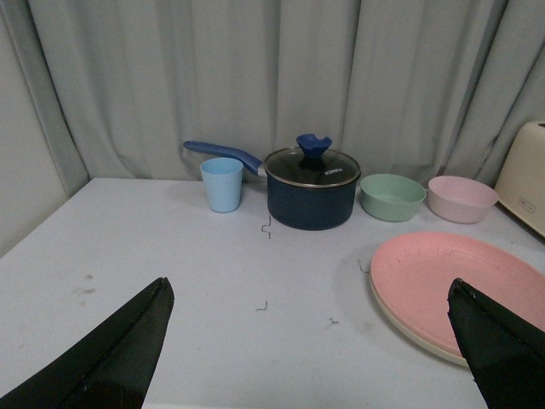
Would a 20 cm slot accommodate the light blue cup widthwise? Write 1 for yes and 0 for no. 1
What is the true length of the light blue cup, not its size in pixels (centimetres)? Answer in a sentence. I'd guess 10.3 cm.
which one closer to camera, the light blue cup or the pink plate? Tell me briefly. the pink plate
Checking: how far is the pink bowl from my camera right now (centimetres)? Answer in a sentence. That's 66.5 cm.
